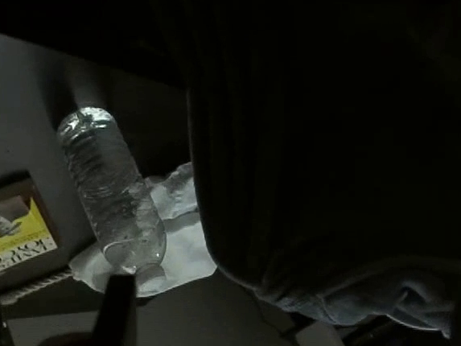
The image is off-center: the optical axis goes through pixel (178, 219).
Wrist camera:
Prompt: In the camera's frame, with x right, y down, z forward, what is the (x, y, z) position of the bottle in mm?
Response: -55, -10, 540

Prompt: In the camera's frame, with x right, y down, z forward, what is the (x, y, z) position of the book in mm?
Response: -191, -5, 659

